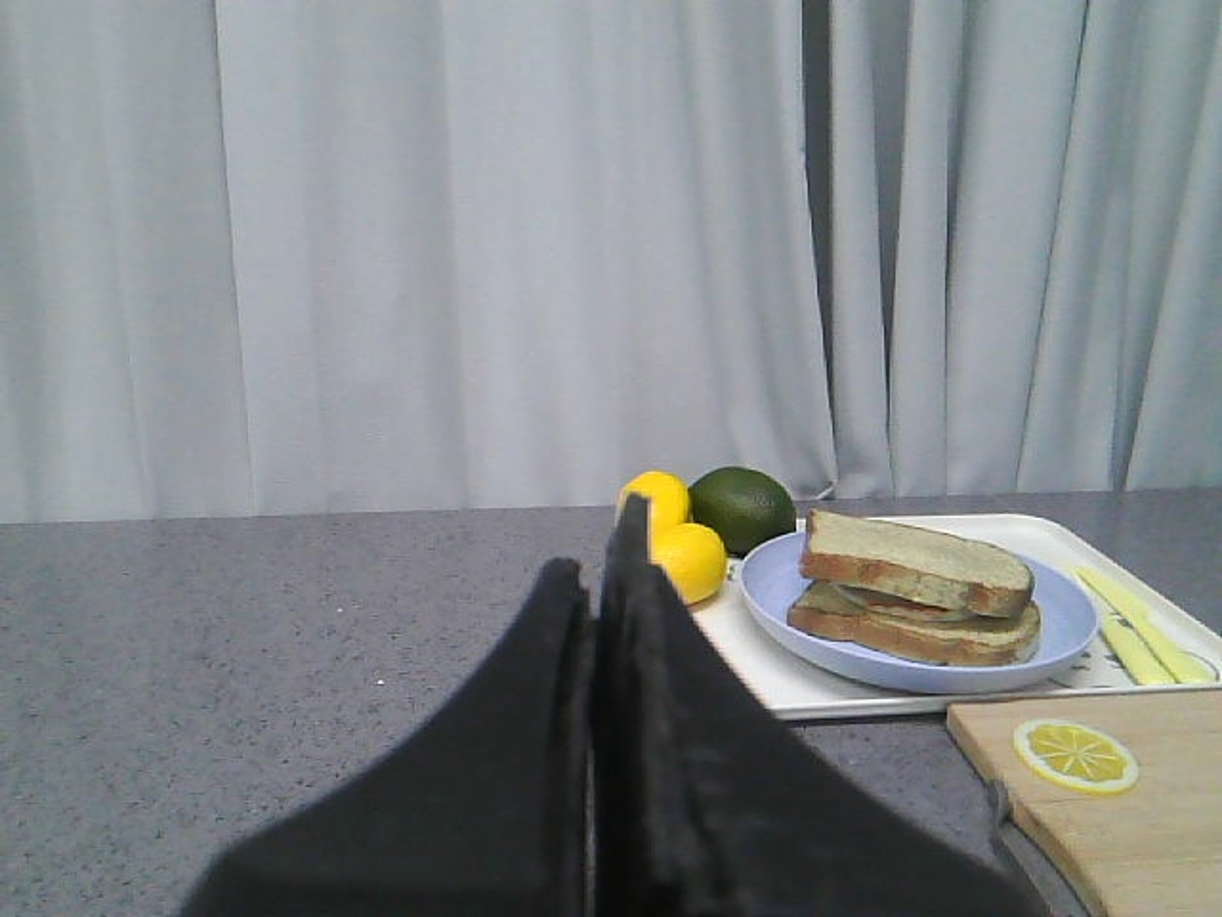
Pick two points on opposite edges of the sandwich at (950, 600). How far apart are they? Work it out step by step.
Physical size: about 16.0 cm
Edge pixels: (801, 569), (1040, 620)
Apparent size = sqrt((1040 - 801)^2 + (620 - 569)^2) = 244 px
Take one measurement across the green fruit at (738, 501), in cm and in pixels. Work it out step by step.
Physical size: about 6.8 cm
Edge pixels: (722, 468), (759, 544)
Apparent size = sqrt((759 - 722)^2 + (544 - 468)^2) = 85 px
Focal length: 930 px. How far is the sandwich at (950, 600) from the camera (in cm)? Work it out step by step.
Distance = focal length * physical size / apparent size = 930 * 16.0 / 244 = 61.0 cm
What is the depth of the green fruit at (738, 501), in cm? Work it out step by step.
Distance = focal length * physical size / apparent size = 930 * 6.8 / 85 = 74.4 cm
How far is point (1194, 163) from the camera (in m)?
0.842
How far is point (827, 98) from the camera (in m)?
0.787
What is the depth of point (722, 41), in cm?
77.0
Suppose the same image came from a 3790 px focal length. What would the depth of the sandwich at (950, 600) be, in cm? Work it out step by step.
Distance = focal length * physical size / apparent size = 3790 * 16.0 / 244 = 248.5 cm
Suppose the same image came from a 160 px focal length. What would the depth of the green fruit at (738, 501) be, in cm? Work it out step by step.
Distance = focal length * physical size / apparent size = 160 * 6.8 / 85 = 12.8 cm
